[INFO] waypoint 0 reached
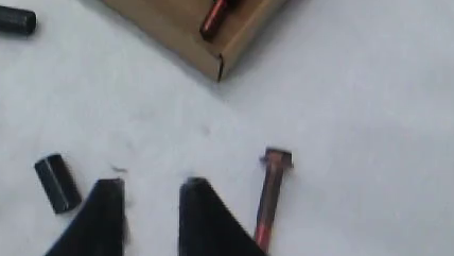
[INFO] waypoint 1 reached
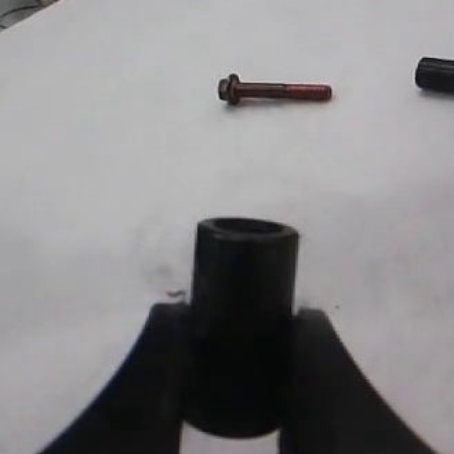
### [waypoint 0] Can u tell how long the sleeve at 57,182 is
3.4 cm

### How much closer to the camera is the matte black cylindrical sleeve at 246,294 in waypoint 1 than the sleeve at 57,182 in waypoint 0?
18.6 cm

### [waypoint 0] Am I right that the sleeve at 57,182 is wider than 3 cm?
No

